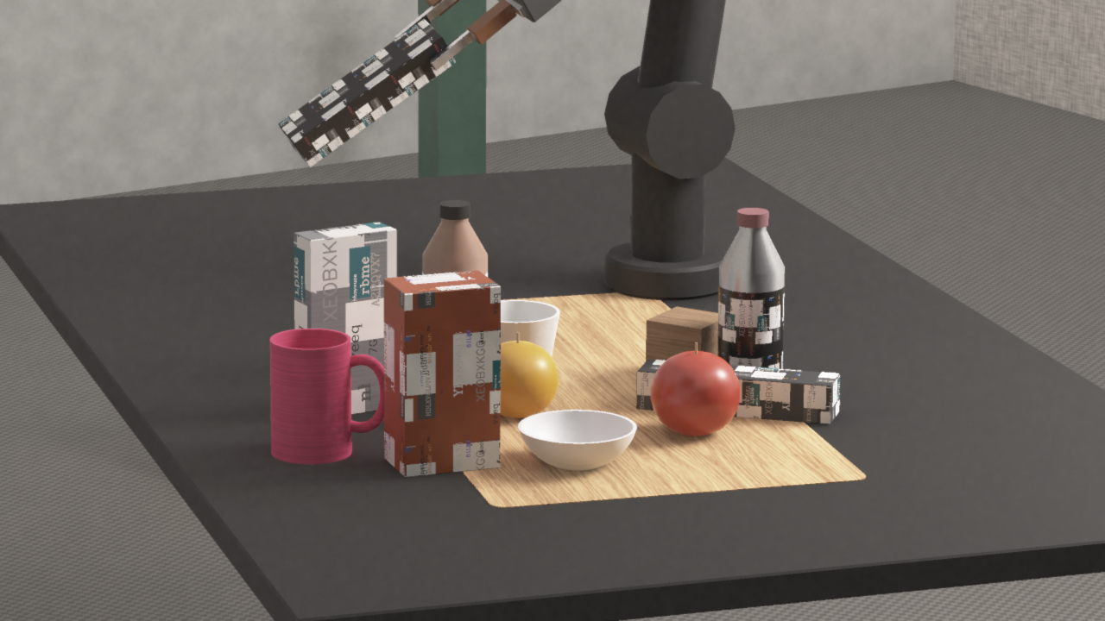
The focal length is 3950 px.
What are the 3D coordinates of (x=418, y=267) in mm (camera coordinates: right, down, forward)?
(-146, -47, 4311)

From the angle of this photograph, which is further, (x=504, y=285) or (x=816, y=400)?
(x=504, y=285)

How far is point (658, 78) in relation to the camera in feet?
13.620

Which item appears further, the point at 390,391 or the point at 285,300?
the point at 285,300

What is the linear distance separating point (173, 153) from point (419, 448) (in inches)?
161.27

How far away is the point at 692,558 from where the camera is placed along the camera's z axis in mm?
3352

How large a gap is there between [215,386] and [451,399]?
1.227 ft

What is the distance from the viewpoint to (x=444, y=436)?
3.568 metres

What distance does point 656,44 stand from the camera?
13.612ft

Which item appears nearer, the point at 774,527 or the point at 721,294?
the point at 774,527

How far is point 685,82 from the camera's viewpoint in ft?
13.594

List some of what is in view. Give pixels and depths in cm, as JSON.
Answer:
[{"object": "box", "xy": [365, 93], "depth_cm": 402.3}]

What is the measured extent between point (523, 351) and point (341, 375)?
0.684 feet

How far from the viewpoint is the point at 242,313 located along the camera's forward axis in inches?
162.17

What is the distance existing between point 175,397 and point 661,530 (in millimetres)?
610

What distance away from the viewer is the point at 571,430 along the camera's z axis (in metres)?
3.650

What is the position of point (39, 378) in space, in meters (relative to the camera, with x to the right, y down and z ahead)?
(-0.817, 0.108, 6.294)

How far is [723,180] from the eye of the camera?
4729mm
